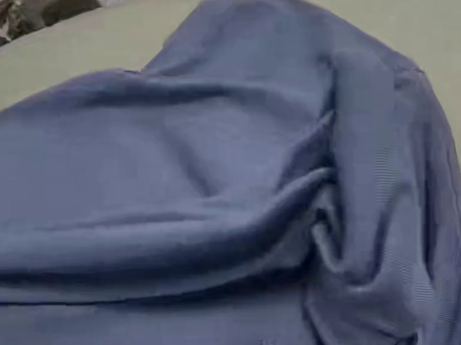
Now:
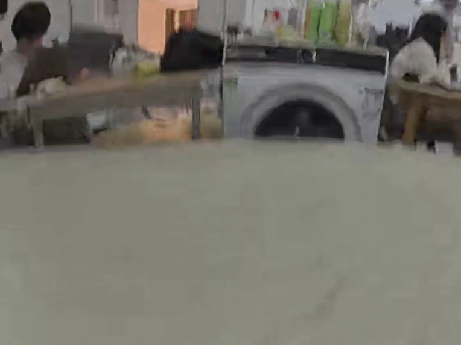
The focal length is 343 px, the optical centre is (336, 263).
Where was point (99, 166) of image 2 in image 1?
[81, 28]
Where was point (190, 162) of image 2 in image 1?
out of view
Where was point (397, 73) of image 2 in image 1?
out of view
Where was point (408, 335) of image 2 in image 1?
out of view
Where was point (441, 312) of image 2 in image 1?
out of view
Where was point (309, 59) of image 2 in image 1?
out of view
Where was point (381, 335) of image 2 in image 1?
out of view
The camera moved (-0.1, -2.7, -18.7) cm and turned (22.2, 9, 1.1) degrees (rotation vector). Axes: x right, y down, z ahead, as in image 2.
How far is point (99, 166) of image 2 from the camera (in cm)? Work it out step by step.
In image 1: (81, 28)
Lens distortion: too large to triangulate
Depth ≈ 67.0 cm
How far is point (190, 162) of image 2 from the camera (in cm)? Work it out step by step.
In image 1: out of view, so can't triangulate
Depth ≈ 71.4 cm
